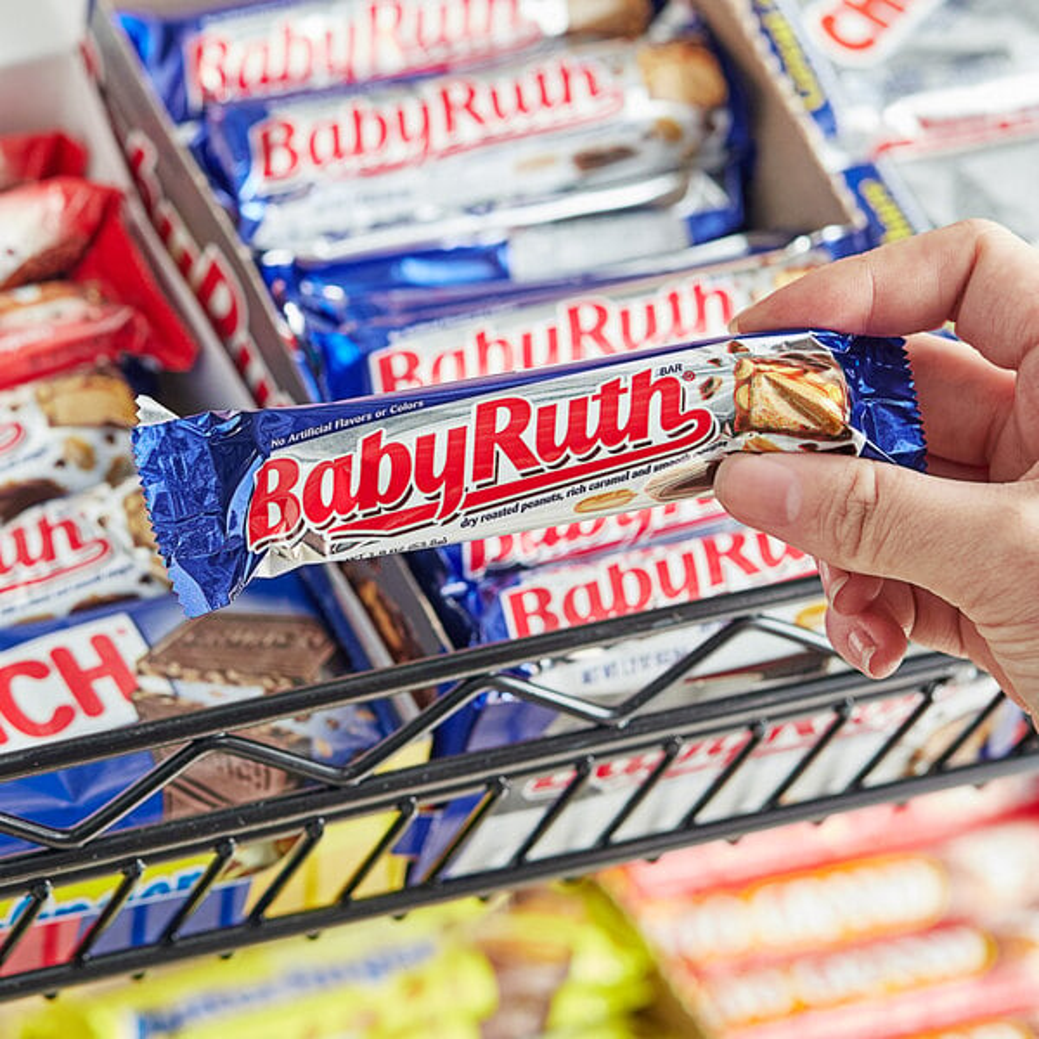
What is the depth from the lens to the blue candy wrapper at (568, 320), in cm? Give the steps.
Edges: (309, 348), (823, 262)
Real size across the view ~ 13.0 cm
Size in pixels = sqrt((823 - 309)**2 + (348 - 262)**2) = 521 px
Focal length ~ 3450 px
Distance from the camera = focal length * real size / size in pixels = 3450 * 13.0 / 521 = 86.1 cm
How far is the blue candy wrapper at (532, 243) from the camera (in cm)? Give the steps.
Edges: (271, 292), (744, 200)
Real size across the view ~ 12.7 cm
Size in pixels = sqrt((744 - 271)**2 + (292 - 200)**2) = 482 px
Distance from the camera = focal length * real size / size in pixels = 3450 * 12.7 / 482 = 90.9 cm
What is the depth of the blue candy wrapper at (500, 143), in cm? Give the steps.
Edges: (226, 184), (730, 98)
Real size across the view ~ 13.6 cm
Size in pixels = sqrt((730 - 226)**2 + (184 - 98)**2) = 511 px
Distance from the camera = focal length * real size / size in pixels = 3450 * 13.6 / 511 = 91.8 cm
